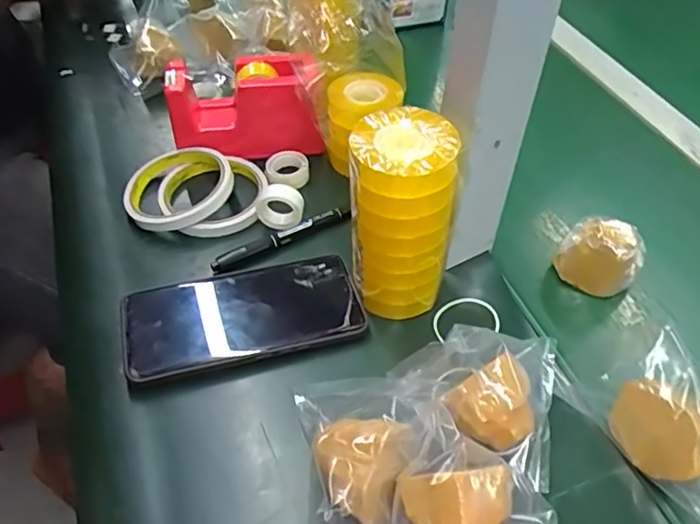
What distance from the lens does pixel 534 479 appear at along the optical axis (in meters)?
0.348

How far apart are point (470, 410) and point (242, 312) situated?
0.546 feet

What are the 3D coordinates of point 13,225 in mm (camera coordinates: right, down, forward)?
(-370, -41, 653)

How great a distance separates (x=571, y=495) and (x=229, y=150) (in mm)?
378

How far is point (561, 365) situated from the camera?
1.269ft

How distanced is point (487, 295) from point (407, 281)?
0.247 ft

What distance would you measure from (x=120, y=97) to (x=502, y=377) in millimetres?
440

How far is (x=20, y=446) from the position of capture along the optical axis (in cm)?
102.6

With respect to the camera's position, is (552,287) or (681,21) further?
(681,21)

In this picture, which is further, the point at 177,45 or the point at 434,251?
the point at 177,45

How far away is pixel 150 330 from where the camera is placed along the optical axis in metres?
0.392

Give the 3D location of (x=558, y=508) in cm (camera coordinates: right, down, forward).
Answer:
(12.0, 14.2, 34.2)

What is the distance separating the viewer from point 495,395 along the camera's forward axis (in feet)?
1.093

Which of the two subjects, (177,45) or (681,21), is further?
(681,21)

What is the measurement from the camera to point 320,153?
0.540 meters

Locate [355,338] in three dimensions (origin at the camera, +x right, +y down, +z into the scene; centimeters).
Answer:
(0.4, 5.3, 41.2)

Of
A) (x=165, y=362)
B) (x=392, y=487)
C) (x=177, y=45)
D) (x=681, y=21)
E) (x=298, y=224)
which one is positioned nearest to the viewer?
(x=392, y=487)

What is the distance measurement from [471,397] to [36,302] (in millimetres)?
545

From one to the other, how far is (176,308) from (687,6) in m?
0.691

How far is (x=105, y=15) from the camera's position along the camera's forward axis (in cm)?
63.4

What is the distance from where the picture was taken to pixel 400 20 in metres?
0.676

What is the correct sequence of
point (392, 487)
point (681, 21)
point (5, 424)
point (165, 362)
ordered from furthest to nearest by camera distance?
1. point (5, 424)
2. point (681, 21)
3. point (165, 362)
4. point (392, 487)

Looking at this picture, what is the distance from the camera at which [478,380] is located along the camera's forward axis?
1.119 feet
